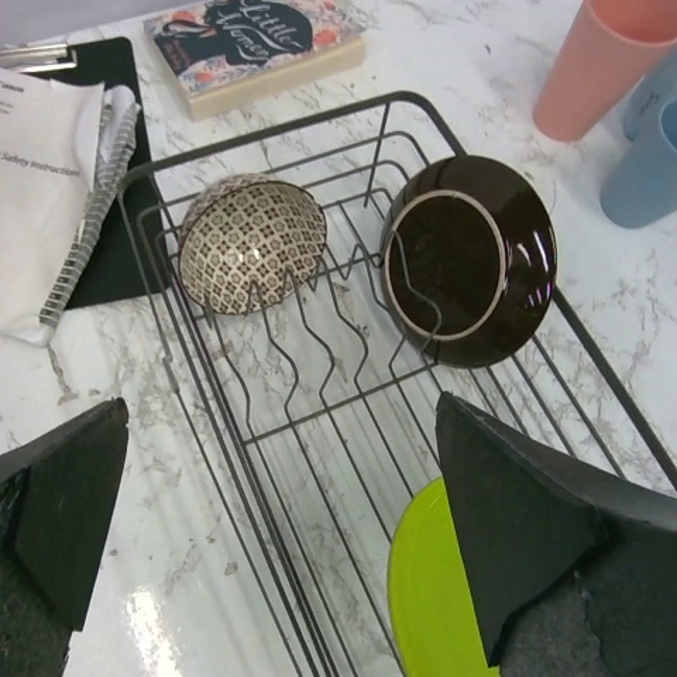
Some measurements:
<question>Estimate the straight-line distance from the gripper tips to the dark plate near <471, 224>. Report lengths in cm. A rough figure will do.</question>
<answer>The dark plate near <471, 224> is 28 centimeters away.</answer>
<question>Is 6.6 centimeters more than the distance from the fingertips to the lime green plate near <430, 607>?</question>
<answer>no</answer>
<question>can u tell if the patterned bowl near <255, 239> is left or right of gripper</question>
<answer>Left for the patterned bowl near <255, 239>.</answer>
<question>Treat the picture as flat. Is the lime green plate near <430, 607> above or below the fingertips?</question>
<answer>The lime green plate near <430, 607> appears below the fingertips in the picture.</answer>
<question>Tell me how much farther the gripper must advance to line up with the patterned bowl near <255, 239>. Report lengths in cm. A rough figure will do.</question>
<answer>Estimated 27 centimeters.</answer>
